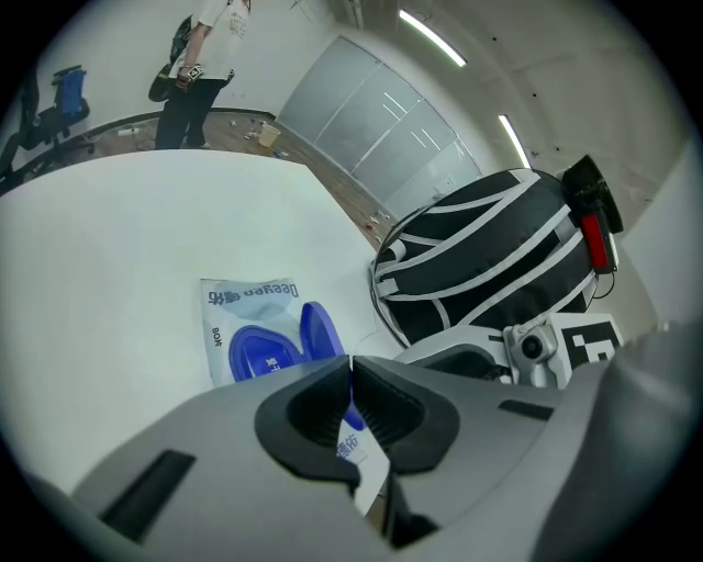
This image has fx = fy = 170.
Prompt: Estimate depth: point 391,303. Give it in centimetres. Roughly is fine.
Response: ~32 centimetres

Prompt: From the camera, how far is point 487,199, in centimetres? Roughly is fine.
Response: ~20 centimetres

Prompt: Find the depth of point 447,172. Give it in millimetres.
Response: ~3098 millimetres

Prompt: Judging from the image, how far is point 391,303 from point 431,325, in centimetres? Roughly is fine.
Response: ~9 centimetres

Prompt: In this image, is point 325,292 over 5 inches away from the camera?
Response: Yes

